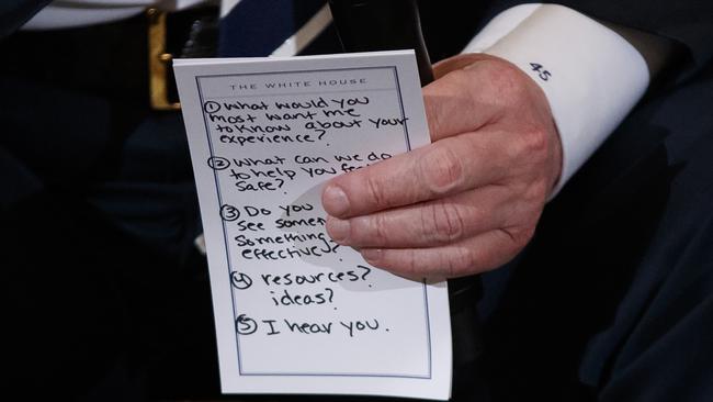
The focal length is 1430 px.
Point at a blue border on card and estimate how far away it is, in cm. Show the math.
Pixel: (226, 235)
Endpoints: (270, 73), (347, 376)
Span in pixels = sqrt((347 - 270)^2 + (376 - 73)^2) = 313 px
Real span ≈ 13.0 cm
Depth = focal length * real span / span in pixels = 1430 * 13.0 / 313 = 59.4 cm
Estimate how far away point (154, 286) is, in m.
0.84
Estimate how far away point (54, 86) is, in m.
0.81
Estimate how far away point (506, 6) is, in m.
0.72
